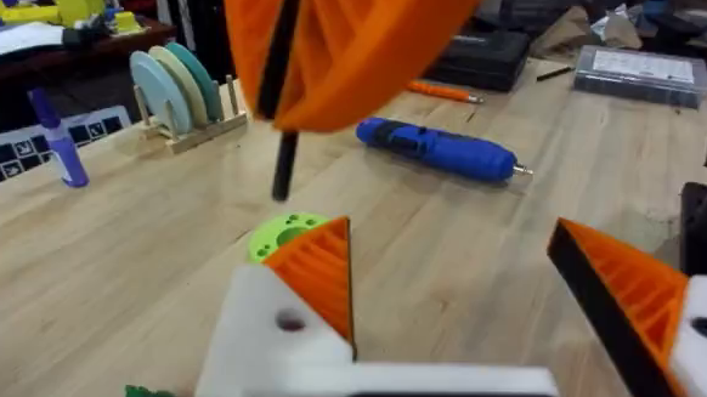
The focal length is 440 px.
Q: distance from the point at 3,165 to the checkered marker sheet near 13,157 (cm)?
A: 3.8
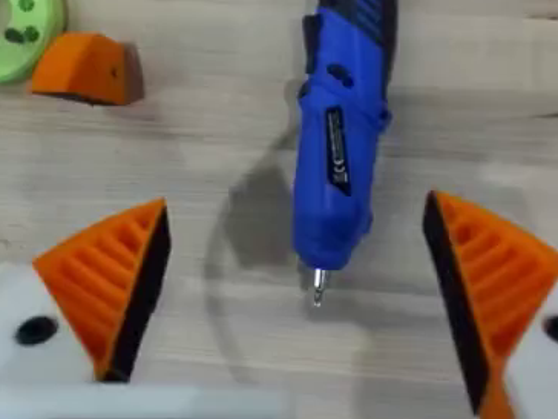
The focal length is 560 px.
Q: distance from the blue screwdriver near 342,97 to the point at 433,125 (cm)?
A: 7.4
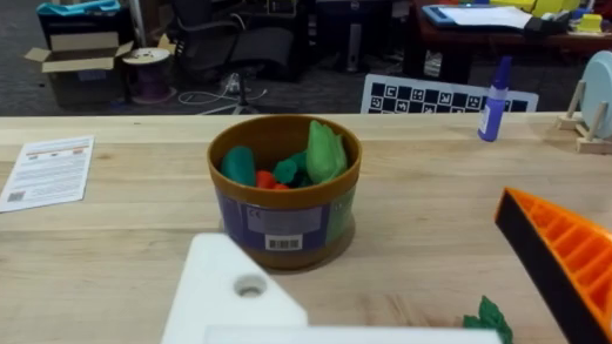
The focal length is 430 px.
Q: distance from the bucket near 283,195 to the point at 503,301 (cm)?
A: 21.0
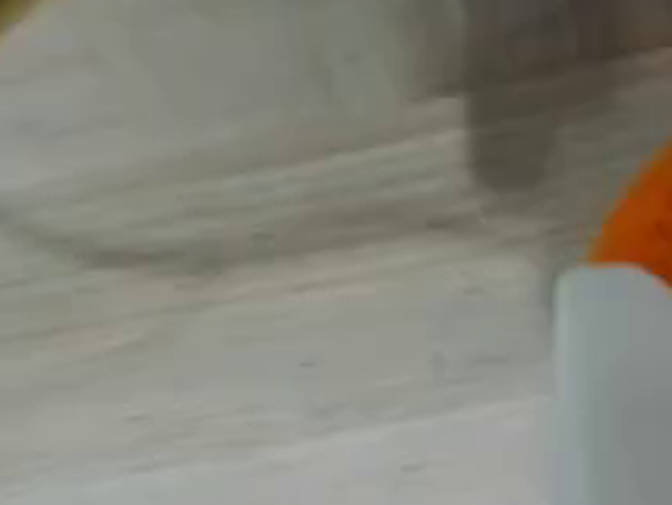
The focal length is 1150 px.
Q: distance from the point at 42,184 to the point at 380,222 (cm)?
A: 7.9
